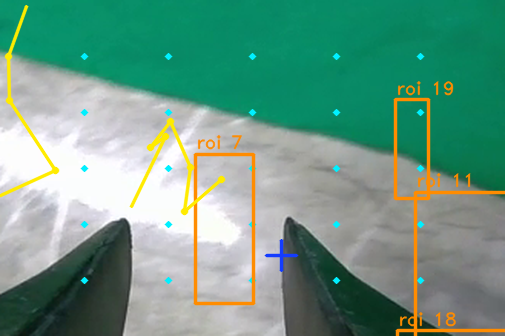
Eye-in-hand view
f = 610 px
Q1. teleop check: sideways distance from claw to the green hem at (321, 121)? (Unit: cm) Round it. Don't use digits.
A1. four centimetres right

